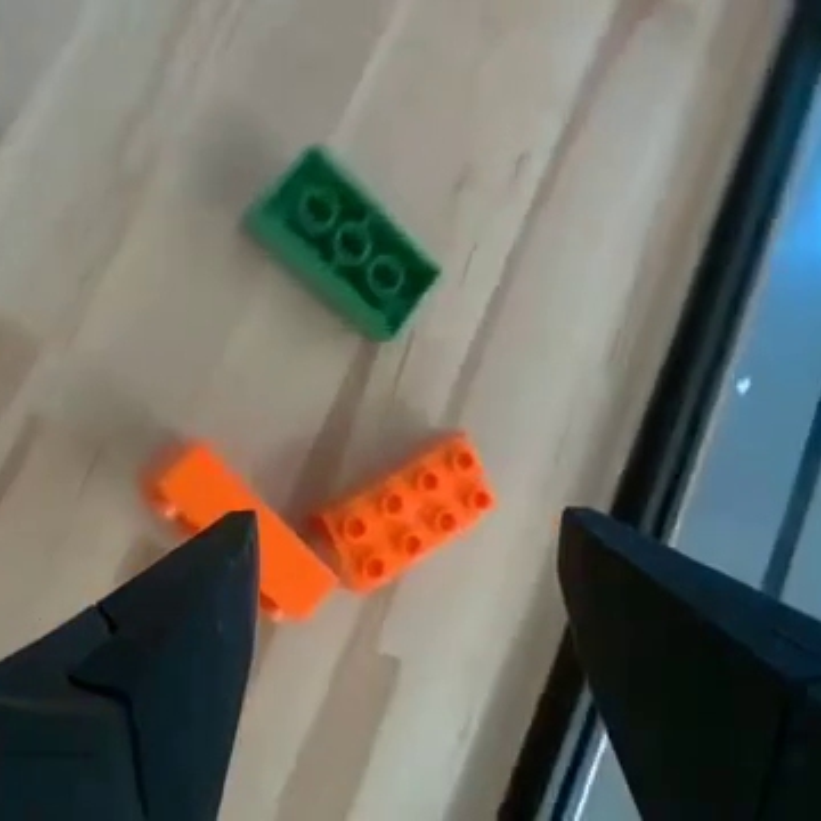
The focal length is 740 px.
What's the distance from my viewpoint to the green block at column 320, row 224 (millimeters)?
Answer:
249 mm
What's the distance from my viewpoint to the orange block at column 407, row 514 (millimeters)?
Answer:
261 mm
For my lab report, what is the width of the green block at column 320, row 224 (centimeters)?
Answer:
3.5 cm
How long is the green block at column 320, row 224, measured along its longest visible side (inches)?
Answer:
2.5 in
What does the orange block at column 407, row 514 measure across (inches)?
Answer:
1.2 in
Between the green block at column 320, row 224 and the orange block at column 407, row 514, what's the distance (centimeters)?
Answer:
10.4 cm
